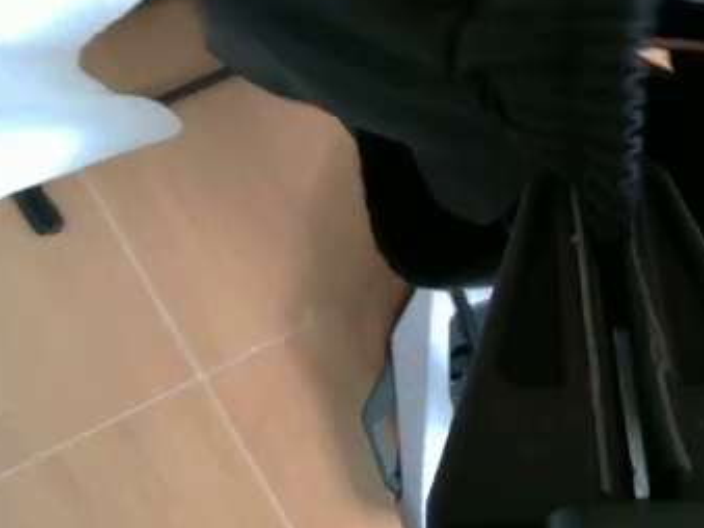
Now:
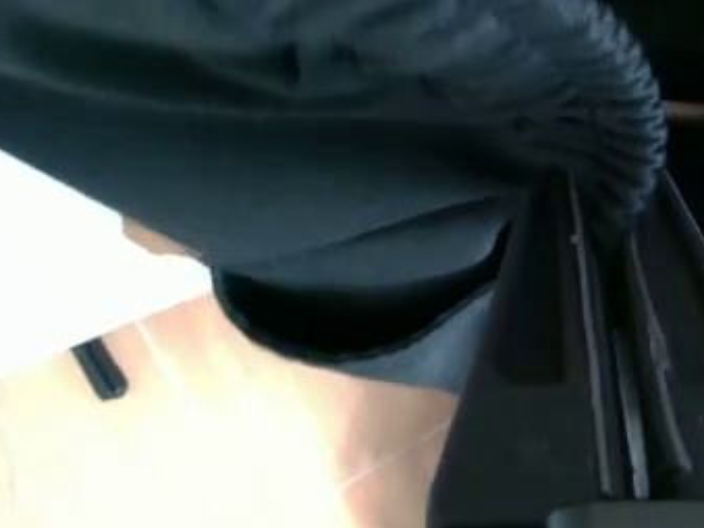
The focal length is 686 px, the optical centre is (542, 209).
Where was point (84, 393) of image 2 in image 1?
[17, 226]
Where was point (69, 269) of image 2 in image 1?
[44, 101]
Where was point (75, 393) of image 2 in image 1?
[9, 225]
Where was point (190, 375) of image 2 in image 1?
[130, 220]
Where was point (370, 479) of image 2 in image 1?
[312, 331]
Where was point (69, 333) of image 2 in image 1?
[47, 167]
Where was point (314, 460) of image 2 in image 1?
[257, 311]
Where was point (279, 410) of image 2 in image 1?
[223, 262]
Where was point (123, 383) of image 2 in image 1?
[59, 220]
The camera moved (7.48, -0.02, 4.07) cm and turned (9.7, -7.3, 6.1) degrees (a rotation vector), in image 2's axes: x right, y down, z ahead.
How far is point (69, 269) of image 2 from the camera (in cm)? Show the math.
Match in image 1: (44, 101)
Lens distortion: small
Without the rotation = (44, 101) rotated by (-9.7, 7.3, -6.1) degrees = (167, 266)
Disparity in x = 167 − 69 = 98 px
Pixels from centre = 167 − 542 = -375 px
Depth = (focal length × move right − pixels from centre × move ahead) ÷ disparity = (686 × 7.48 − (-375) × 4.07) ÷ 98 = (5131.28 − (-1526.25)) ÷ 98 = 6657.53 ÷ 98 = 67.9 cm
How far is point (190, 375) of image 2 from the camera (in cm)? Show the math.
Match in image 1: (130, 220)
Lens distortion: small
Without the rotation = (130, 220) rotated by (-9.7, 7.3, -6.1) degrees = (243, 371)
Disparity in x = 243 − 190 = 53 px
Pixels from centre = 243 − 542 = -299 px
Depth = (focal length × move right − pixels from centre × move ahead) ÷ disparity = (686 × 7.48 − (-299) × 4.07) ÷ 53 = (5131.28 − (-1216.93)) ÷ 53 = 6348.21 ÷ 53 = 119.8 cm
